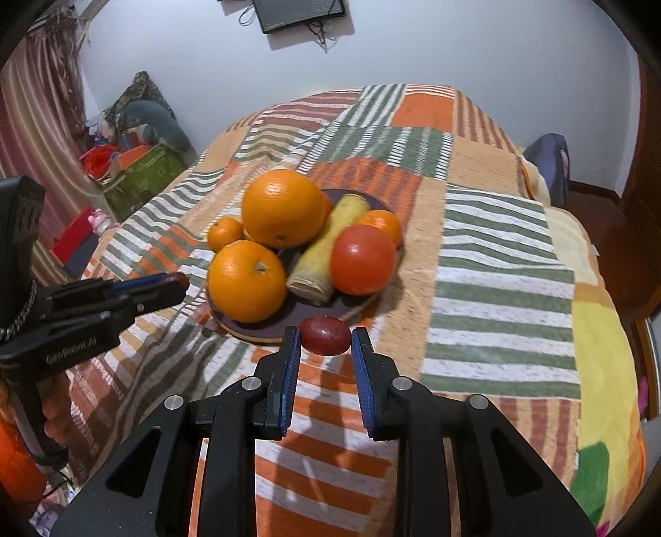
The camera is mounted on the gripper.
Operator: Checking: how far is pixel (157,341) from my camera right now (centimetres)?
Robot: I'd say 20.7 centimetres.
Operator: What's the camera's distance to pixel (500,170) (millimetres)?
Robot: Close to 300 millimetres.
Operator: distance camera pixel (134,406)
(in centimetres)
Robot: Roughly 15.3 centimetres.
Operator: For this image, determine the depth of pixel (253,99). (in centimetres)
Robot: Close to 111.3 centimetres.
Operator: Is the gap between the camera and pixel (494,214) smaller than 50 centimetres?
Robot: Yes
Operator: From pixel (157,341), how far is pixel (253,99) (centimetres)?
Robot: Around 137.5 centimetres, point to point.
